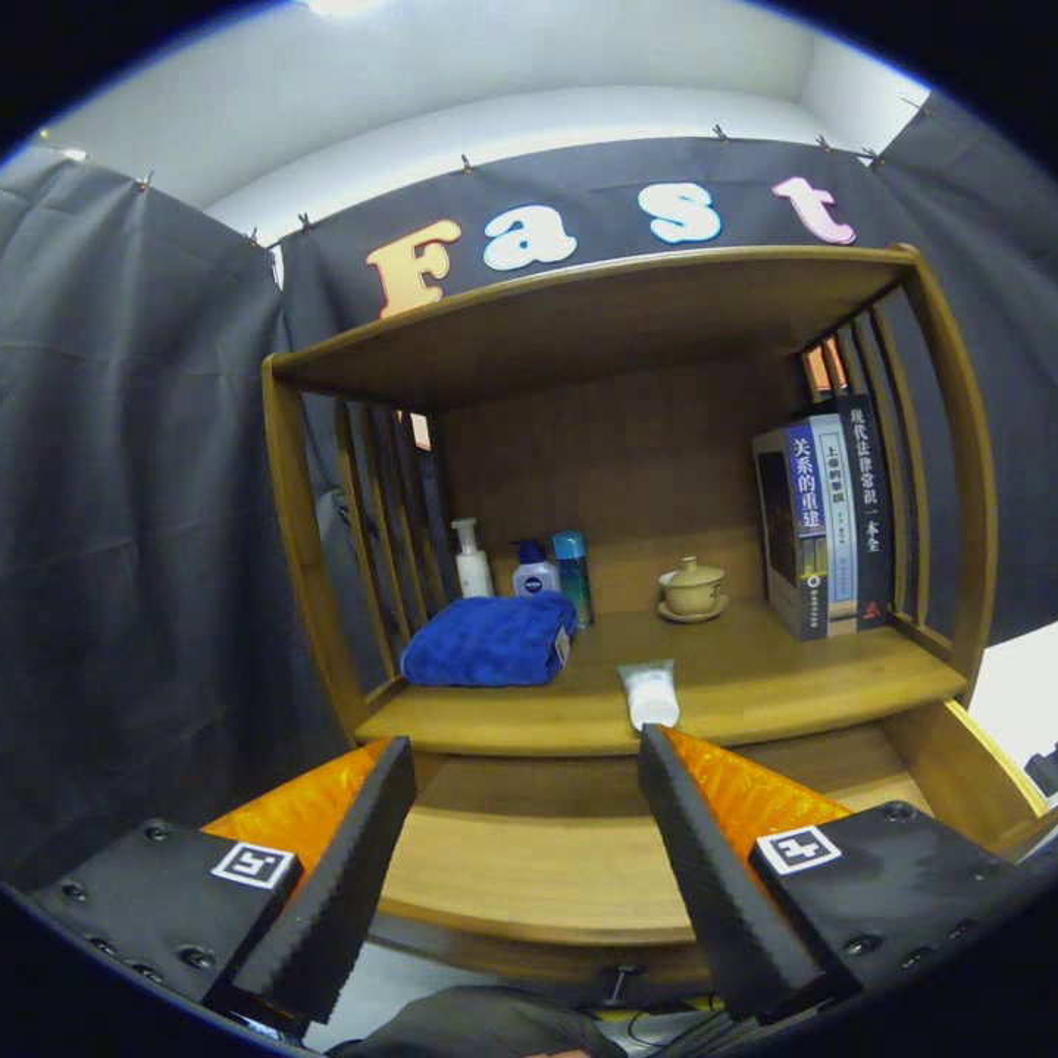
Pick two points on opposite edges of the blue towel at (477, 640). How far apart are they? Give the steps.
Real size ≈ 16.2 cm
Opposite edges: (408, 642), (556, 638)
Size in pixels = √((556 − 408)² + (642 − 638)²) = 148 px
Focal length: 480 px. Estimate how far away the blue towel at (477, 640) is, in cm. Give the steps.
Depth = focal length × real size / size in pixels = 480 × 16.2 / 148 = 52.5 cm
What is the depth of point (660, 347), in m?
0.517
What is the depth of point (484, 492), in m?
0.715
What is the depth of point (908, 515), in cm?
36.6
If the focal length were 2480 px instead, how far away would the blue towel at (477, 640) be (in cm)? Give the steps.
Depth = focal length × real size / size in pixels = 2480 × 16.2 / 148 = 271.5 cm
